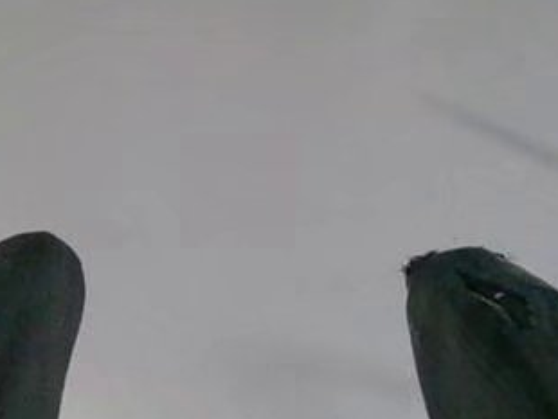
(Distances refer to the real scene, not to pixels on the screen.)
What is the distance between the point at 267,117 and the point at 17,259, measured point to point?
About 325 millimetres.
Of the two, the point at 238,383 and the point at 521,193, which one is farther back?
The point at 521,193.
Which object lies further away from the lens, the point at 17,259 or the point at 267,117?
The point at 267,117.
